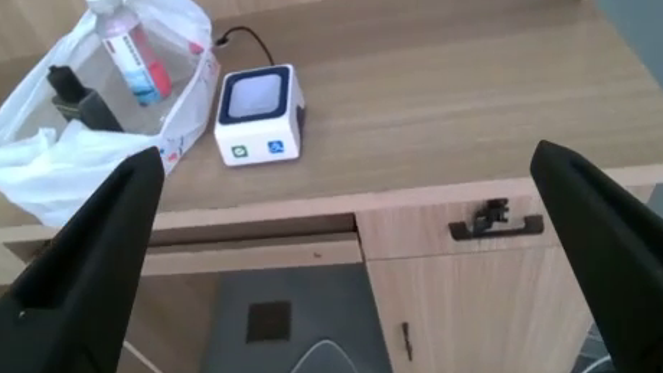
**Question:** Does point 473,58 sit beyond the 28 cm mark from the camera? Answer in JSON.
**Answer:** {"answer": true}

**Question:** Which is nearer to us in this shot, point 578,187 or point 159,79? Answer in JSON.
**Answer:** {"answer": "point 578,187"}

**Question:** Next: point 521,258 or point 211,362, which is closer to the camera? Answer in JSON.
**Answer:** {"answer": "point 521,258"}

